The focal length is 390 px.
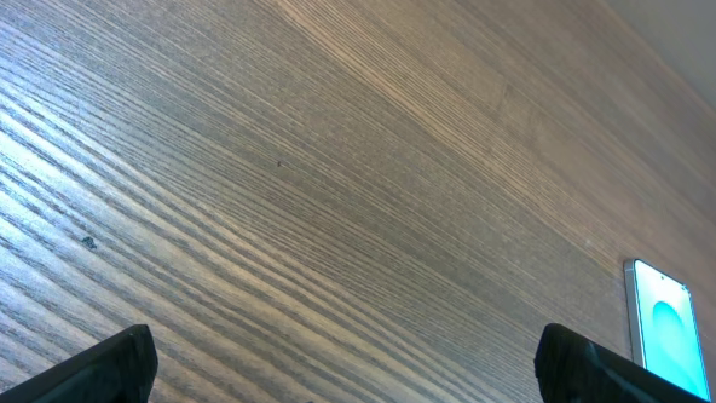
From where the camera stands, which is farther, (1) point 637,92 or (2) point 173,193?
(1) point 637,92

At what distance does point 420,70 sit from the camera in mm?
264

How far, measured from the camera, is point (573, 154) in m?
0.323

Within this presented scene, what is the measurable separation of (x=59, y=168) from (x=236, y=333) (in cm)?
9.0

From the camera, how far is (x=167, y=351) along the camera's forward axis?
0.452 ft

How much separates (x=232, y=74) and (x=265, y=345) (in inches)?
5.03

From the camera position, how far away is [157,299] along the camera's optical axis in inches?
5.60

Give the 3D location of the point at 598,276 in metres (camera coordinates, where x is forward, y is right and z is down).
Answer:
(0.280, 0.170, 0.053)

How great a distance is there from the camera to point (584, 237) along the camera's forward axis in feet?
0.946

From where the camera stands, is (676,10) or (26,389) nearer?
(26,389)

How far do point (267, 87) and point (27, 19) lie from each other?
0.325ft

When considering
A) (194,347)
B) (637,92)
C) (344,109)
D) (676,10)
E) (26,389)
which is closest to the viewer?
(26,389)

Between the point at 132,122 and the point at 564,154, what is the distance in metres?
0.301

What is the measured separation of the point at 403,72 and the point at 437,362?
0.574 ft

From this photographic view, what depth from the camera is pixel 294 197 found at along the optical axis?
0.185m

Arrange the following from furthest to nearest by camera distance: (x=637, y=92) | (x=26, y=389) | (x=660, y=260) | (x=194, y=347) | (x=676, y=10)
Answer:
(x=676, y=10)
(x=637, y=92)
(x=660, y=260)
(x=194, y=347)
(x=26, y=389)

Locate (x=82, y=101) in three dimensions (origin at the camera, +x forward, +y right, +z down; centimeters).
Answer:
(15.4, -11.0, -4.0)

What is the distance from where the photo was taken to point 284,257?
0.564ft

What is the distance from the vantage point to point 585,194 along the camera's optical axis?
12.21 inches

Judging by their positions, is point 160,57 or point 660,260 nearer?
point 160,57

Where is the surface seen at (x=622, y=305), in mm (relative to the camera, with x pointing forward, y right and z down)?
(282, 189, 75)

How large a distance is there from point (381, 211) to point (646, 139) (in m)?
0.352

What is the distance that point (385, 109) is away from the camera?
23.5 centimetres
